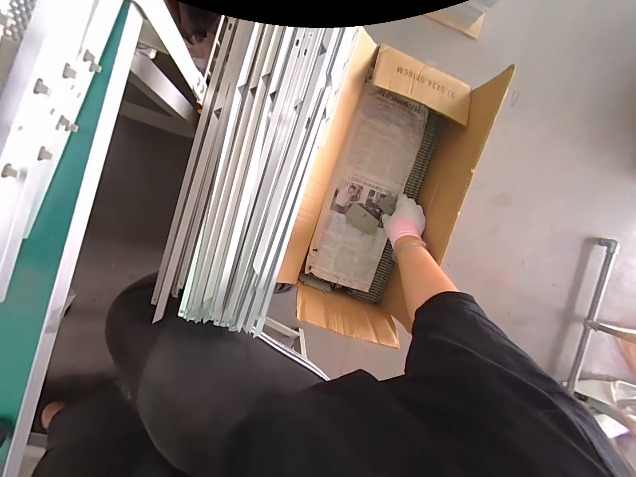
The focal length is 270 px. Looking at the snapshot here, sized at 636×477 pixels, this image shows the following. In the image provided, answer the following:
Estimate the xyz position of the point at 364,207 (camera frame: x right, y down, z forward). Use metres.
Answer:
(0.120, -0.080, 0.699)

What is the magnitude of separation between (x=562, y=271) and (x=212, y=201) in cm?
142.3

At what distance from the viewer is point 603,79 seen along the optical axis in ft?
3.522

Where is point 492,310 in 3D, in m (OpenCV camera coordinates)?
(0.845, 0.348, 1.322)

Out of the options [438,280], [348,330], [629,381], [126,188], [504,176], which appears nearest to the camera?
[438,280]

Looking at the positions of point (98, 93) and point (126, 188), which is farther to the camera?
point (126, 188)

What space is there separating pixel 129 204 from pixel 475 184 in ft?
4.254

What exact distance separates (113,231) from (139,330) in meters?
0.367

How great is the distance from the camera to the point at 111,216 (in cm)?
66.5

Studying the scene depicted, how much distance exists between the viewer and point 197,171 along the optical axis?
40.9 centimetres

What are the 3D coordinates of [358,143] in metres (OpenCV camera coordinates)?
(0.101, -0.236, 0.677)

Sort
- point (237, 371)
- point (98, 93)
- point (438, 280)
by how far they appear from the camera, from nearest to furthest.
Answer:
point (98, 93) < point (237, 371) < point (438, 280)

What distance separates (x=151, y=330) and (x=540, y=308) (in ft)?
4.522

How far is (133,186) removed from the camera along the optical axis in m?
0.691

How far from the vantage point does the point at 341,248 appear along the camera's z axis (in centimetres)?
70.0

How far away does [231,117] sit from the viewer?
392 mm

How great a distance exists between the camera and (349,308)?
25.13 inches

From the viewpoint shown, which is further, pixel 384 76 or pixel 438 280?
pixel 384 76

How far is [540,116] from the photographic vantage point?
3.312ft

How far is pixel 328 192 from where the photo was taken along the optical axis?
2.208ft

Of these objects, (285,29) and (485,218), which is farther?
(485,218)

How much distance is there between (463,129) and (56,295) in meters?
0.727

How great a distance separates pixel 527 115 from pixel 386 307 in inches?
37.98
